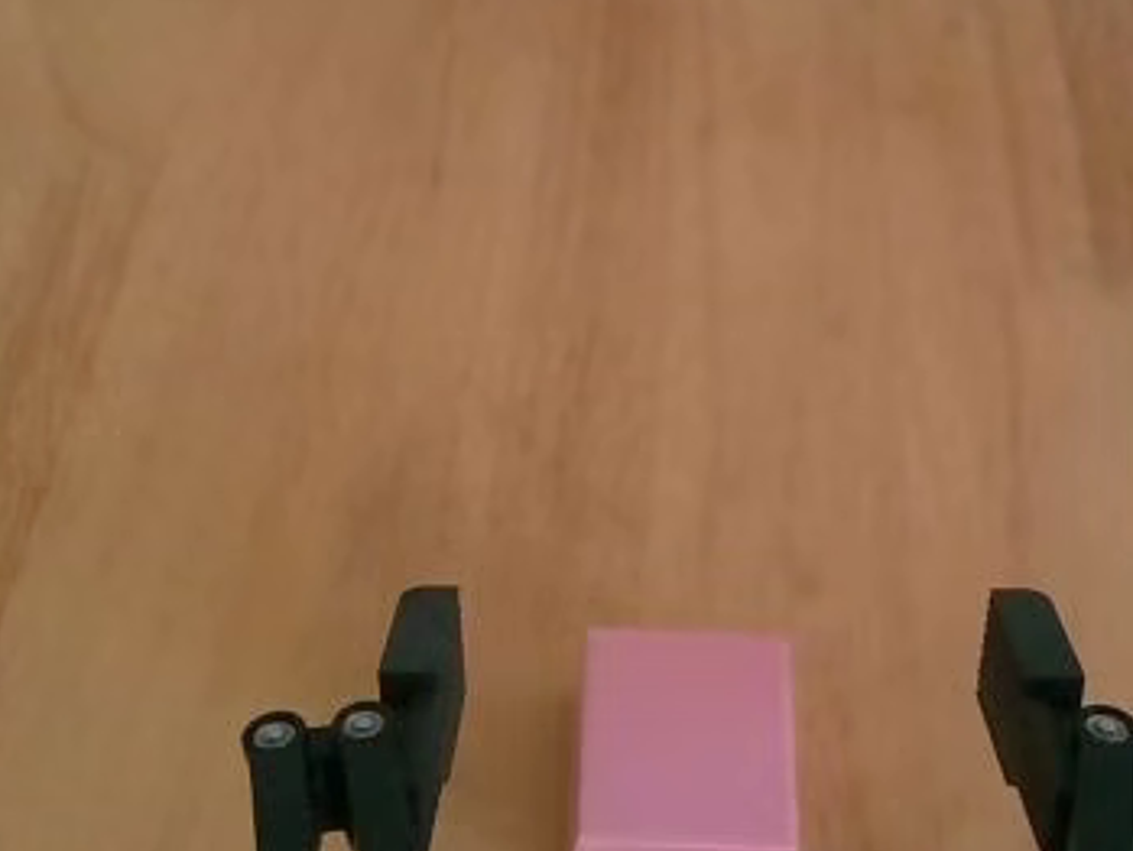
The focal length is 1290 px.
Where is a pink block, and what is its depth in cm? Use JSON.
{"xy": [686, 709], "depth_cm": 18.1}
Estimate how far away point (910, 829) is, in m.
0.204
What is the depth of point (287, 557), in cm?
21.9
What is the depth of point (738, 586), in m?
0.225
